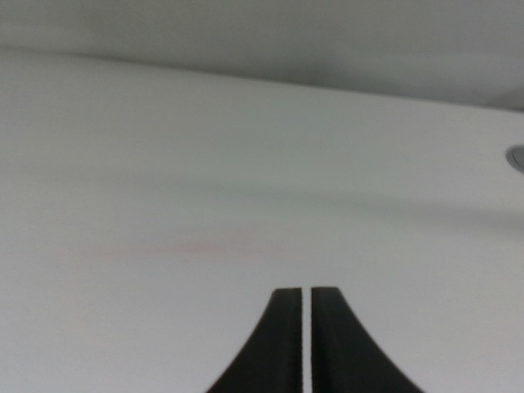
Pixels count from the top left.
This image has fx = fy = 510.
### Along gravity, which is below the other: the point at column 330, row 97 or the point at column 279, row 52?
point at column 330, row 97

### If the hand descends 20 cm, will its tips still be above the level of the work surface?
no

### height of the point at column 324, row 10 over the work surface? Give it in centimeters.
8.1

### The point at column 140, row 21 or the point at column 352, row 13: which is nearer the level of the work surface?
point at column 140, row 21

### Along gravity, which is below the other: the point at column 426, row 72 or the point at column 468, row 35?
point at column 426, row 72

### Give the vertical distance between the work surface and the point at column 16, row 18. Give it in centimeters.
3.9

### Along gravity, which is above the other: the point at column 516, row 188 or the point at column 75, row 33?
point at column 75, row 33

